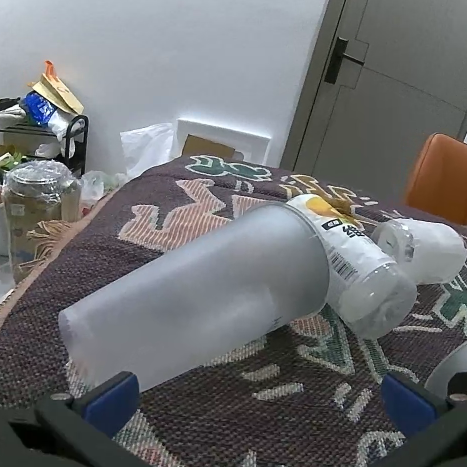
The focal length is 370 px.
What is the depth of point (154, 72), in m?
1.46
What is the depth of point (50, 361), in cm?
18.4
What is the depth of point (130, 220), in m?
0.33
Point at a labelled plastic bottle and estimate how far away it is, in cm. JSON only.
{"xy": [371, 293], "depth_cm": 25.3}
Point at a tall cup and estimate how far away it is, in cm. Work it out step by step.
Position in the image: (258, 273)
Endpoints: (173, 250), (221, 354)
Apparent size = √((221 − 173)² + (354 − 250)²) = 115 px
Real size ≈ 6.4 cm
Depth = focal length × real size ÷ apparent size = 370 × 6.4 ÷ 115 = 20.6 cm
